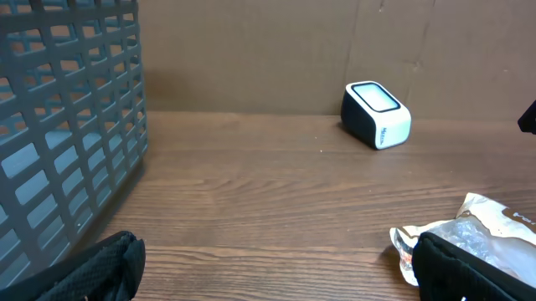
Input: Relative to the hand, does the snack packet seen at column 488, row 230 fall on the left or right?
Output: right
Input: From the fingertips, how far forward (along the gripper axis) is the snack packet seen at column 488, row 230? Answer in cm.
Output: 14.8
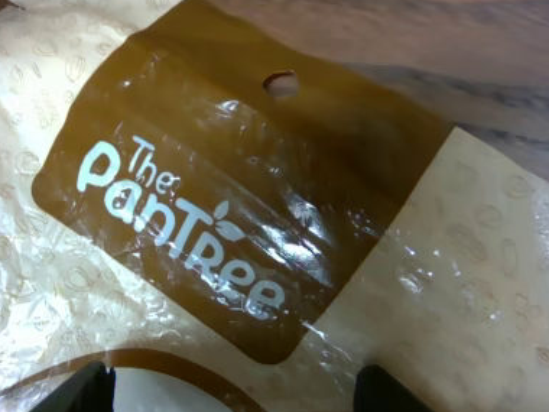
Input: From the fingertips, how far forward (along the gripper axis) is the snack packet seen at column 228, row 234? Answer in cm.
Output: 1.5
